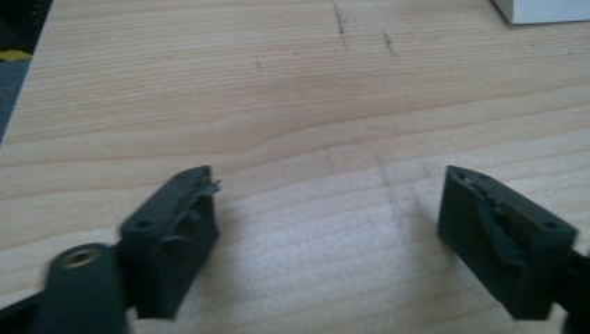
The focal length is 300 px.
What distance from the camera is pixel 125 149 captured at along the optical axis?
12.3cm

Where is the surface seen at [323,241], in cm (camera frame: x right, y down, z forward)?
(1.0, 2.6, 10.4)

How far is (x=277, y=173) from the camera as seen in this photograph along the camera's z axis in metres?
0.116

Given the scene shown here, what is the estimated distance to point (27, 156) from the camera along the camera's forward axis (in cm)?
12.2

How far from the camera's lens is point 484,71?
13.6 centimetres

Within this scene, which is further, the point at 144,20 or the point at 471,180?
the point at 144,20

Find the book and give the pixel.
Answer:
(543, 9)

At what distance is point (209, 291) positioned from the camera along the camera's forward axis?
98 millimetres

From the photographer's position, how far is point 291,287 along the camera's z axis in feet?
0.322

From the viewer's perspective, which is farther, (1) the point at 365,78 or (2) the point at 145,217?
(1) the point at 365,78

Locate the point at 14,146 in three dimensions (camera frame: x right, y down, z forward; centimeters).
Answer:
(-11.7, -0.9, 12.5)

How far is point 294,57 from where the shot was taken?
0.468ft

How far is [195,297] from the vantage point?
0.320 ft

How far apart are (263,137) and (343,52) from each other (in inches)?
2.31

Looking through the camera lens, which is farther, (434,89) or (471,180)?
(434,89)

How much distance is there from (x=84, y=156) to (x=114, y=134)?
1.4 cm

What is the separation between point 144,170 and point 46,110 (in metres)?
0.059

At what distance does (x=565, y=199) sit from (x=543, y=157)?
0.056 ft
